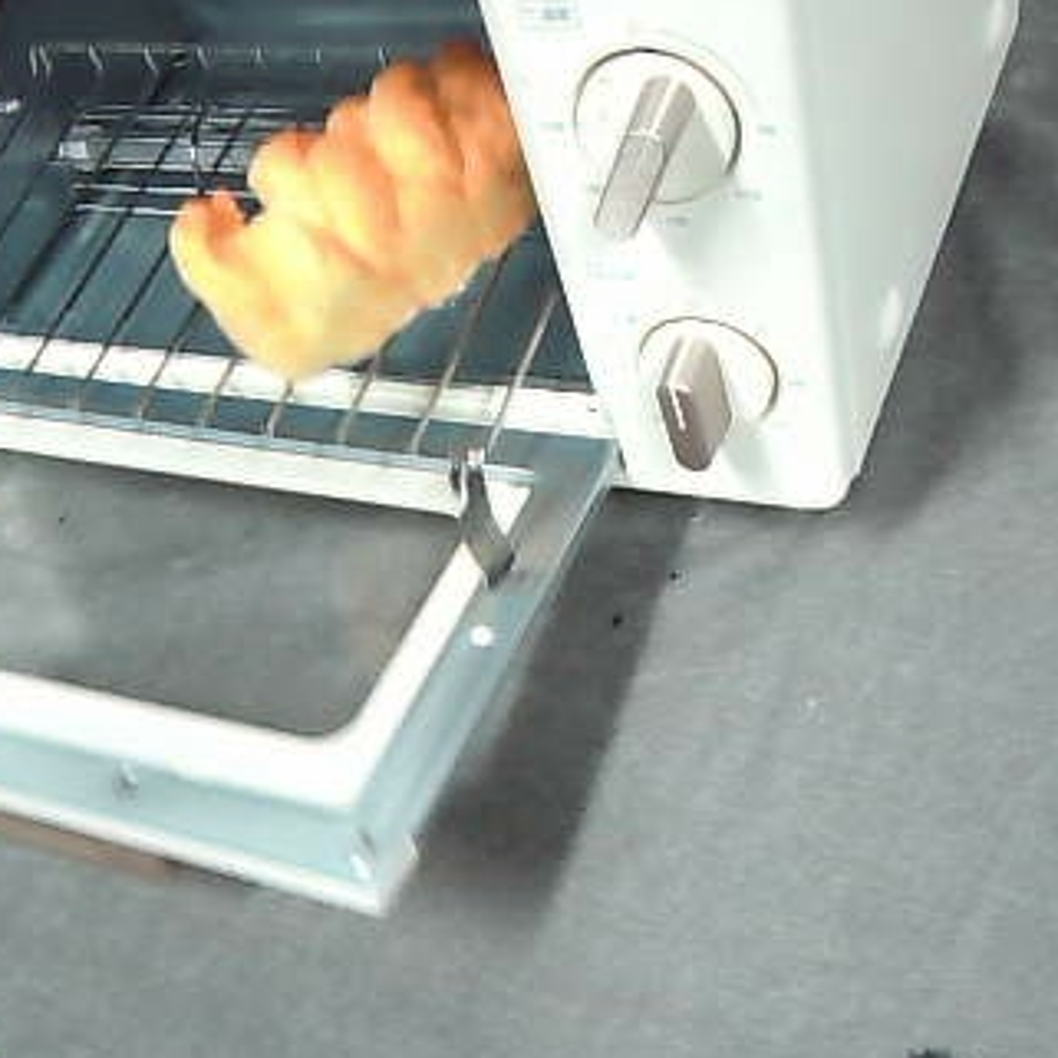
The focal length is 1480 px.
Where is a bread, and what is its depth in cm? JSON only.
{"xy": [380, 209], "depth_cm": 38.3}
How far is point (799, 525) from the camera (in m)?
0.45
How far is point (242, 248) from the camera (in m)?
0.40
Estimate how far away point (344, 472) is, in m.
0.47
